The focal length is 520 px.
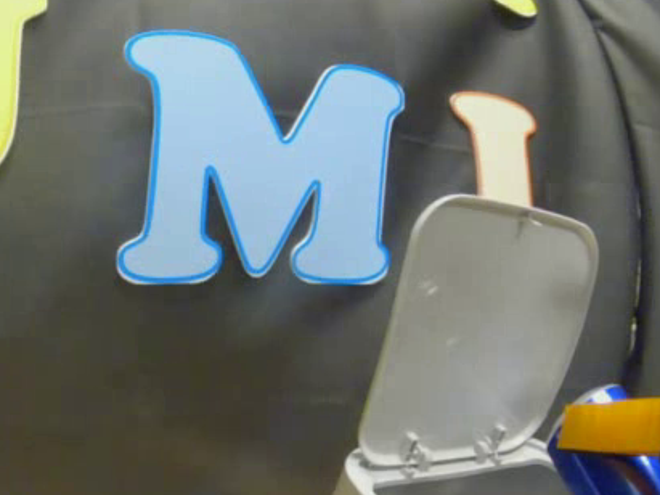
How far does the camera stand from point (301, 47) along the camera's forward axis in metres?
0.642

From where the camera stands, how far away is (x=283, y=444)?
24.93 inches

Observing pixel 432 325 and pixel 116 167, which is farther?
pixel 116 167

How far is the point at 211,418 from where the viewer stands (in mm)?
581

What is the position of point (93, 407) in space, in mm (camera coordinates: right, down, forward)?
(-261, 208, 512)

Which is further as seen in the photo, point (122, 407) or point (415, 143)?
point (415, 143)

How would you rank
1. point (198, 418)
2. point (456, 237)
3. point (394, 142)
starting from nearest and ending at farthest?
1. point (456, 237)
2. point (198, 418)
3. point (394, 142)

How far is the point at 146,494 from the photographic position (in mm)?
552

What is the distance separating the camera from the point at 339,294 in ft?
2.155

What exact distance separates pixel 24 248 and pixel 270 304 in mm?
293

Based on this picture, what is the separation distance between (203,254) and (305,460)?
345 mm

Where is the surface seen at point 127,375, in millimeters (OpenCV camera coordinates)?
(-224, 164, 529)

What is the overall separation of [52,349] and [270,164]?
351mm

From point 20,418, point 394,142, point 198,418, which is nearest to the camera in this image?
point 20,418

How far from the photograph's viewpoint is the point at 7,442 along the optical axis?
469mm

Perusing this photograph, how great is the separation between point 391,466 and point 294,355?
10.94 inches

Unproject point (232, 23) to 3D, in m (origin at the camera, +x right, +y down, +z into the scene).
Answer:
(-0.086, -0.321, 0.601)

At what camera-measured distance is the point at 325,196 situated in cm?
63.8

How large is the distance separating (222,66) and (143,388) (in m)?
0.444

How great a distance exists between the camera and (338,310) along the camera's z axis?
25.85 inches

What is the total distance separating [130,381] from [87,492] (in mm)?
183

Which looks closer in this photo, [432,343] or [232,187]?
[432,343]

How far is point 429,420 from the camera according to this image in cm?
38.5
